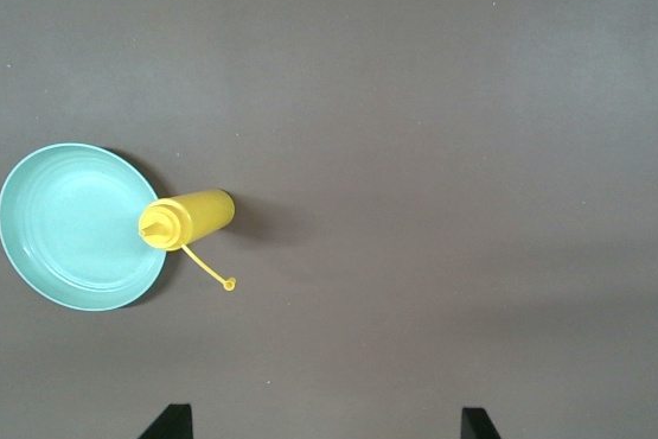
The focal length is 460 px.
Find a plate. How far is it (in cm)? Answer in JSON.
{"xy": [75, 199], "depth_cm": 54.2}
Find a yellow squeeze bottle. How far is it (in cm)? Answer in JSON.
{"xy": [177, 221], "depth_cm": 39.8}
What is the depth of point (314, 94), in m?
0.51
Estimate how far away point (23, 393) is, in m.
0.61
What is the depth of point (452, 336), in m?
0.57
